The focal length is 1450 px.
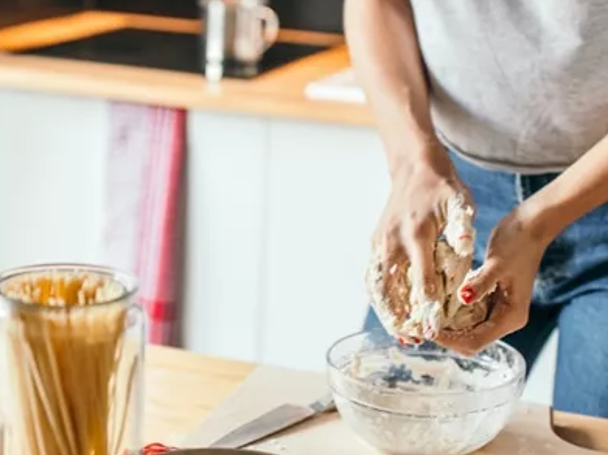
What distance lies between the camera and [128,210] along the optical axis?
236cm

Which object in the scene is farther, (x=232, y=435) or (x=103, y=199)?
(x=103, y=199)

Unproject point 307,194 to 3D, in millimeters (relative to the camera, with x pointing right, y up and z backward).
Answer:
(5, 51, -2258)

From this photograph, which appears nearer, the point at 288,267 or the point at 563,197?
the point at 563,197

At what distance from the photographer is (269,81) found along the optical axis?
7.70 feet

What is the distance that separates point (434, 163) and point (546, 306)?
0.25 m

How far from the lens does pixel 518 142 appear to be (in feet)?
4.89

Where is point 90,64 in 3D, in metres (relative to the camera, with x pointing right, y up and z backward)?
(-0.36, 0.27, -2.43)

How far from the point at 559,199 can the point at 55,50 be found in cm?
142

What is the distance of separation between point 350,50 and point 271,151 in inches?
28.3

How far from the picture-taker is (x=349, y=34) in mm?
1544

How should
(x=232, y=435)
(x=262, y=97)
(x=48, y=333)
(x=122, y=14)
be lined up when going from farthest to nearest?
(x=122, y=14)
(x=262, y=97)
(x=232, y=435)
(x=48, y=333)

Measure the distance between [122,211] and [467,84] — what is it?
1.00 m

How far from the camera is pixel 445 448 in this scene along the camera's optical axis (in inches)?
45.8

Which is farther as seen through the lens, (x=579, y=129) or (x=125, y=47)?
(x=125, y=47)

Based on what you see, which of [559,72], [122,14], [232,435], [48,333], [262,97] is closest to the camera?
[48,333]

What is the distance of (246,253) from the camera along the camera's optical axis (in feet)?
7.65

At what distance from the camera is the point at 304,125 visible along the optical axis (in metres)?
2.24

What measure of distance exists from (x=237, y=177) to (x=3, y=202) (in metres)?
0.44

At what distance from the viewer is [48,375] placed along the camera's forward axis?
0.82 meters

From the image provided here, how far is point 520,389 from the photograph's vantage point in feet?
3.98

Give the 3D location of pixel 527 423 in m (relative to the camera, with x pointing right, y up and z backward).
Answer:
(0.19, -0.17, -1.23)

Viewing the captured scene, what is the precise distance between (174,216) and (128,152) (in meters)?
0.13
